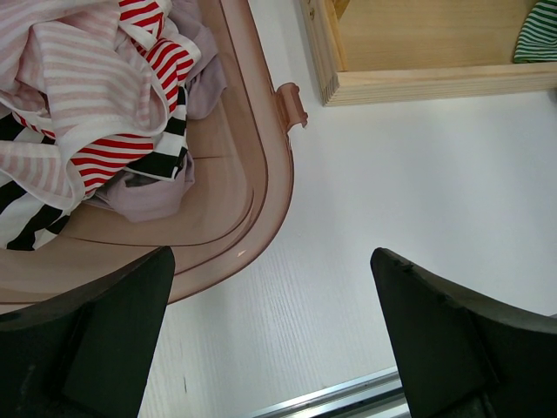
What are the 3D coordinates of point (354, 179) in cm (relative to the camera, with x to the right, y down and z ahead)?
(9.0, -3.9, 40.6)

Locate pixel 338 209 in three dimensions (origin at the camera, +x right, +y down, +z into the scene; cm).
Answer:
(6.8, -0.3, 39.4)

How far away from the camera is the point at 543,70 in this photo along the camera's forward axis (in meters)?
0.45

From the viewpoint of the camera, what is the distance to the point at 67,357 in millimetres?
74

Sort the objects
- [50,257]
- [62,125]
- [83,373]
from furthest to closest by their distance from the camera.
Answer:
1. [50,257]
2. [62,125]
3. [83,373]

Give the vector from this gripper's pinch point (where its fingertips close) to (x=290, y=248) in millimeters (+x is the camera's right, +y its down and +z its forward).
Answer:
(13, 21, 224)

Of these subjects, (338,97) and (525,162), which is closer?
(338,97)

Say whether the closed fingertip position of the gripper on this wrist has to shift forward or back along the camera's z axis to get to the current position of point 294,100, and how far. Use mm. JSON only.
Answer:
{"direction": "forward", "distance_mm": 126}

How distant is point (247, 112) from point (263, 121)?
25mm

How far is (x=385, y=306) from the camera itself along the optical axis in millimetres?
135

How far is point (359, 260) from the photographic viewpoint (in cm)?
38.7

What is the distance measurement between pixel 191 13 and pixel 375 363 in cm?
41.1

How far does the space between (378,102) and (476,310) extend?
39.3 centimetres

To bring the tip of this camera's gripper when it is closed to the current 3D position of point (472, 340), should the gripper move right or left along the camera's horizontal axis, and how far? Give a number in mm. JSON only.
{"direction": "right", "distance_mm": 45}

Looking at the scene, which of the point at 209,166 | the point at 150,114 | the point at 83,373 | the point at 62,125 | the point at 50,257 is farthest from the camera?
the point at 209,166

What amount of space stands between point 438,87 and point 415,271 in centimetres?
38.9

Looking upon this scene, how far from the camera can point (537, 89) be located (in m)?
0.49

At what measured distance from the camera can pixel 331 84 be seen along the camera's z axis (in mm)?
384

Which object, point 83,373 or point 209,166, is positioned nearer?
point 83,373

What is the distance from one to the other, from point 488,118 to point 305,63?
270 mm

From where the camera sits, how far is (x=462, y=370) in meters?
0.08

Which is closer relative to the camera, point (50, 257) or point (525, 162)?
point (50, 257)

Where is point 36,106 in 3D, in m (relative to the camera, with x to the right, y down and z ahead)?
(-0.171, -0.074, 0.237)

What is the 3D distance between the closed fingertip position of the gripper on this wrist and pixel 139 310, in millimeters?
60

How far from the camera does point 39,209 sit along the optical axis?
265mm

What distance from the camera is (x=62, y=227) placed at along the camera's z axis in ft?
1.00
